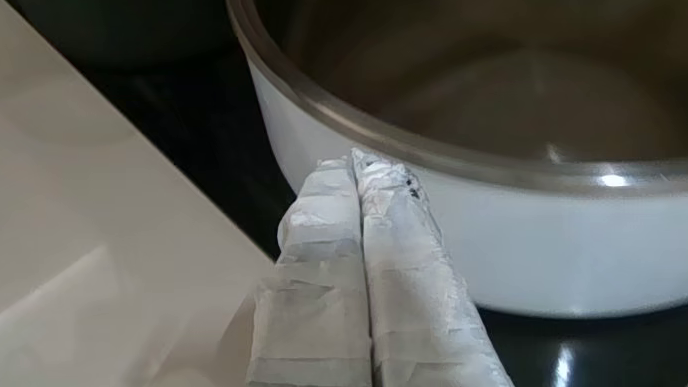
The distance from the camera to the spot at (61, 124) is 42.6 cm.
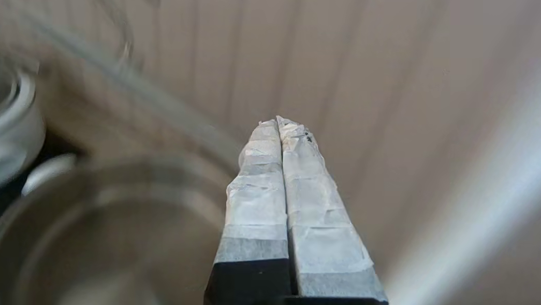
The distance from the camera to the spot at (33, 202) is 43.2 cm.
